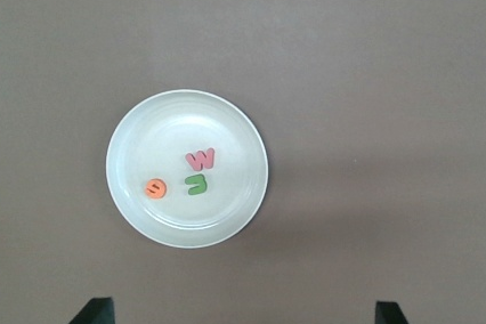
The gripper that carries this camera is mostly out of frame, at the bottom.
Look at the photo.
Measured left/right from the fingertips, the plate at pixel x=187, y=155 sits 3.9in to the left.
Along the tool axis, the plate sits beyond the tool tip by 15.5in.
